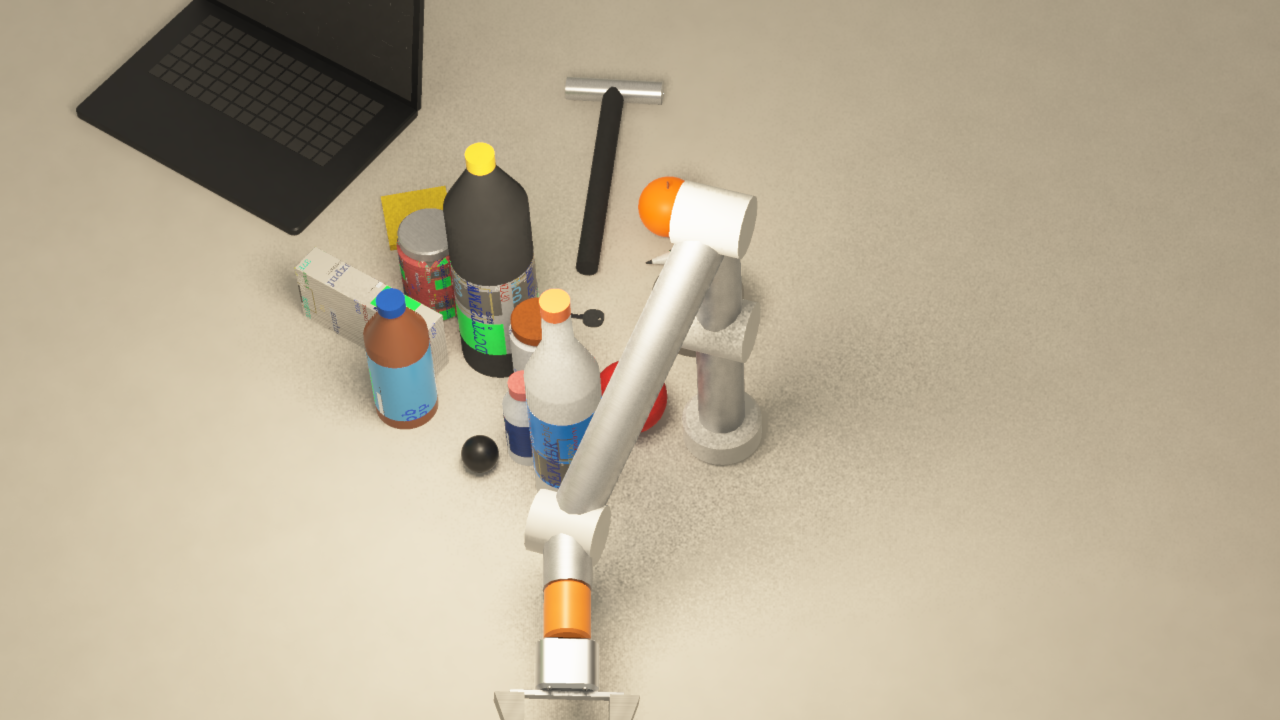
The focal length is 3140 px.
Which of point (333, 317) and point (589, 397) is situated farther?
point (333, 317)

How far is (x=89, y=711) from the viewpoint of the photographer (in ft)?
10.269

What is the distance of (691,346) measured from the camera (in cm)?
315.4

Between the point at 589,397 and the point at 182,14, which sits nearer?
the point at 589,397

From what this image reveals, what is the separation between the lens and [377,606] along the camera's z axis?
3194 mm

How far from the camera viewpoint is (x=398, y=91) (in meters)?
3.598

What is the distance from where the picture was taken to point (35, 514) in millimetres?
3282

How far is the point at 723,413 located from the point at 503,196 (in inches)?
12.62

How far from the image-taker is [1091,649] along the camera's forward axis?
10.262 ft

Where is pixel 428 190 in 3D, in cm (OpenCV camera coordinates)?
(-23.7, -19.0, 352.5)

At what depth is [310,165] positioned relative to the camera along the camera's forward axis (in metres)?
3.551

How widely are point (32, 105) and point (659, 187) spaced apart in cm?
75.9

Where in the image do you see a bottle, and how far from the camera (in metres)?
(400,363), 3.242 metres

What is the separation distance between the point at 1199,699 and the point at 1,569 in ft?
4.013

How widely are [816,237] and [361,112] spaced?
54.9cm

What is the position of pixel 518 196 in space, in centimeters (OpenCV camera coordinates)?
(-12.4, -16.6, 319.6)

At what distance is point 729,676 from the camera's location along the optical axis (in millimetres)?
3125

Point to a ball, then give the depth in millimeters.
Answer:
(479,453), 3262 millimeters

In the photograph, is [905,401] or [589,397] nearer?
[589,397]
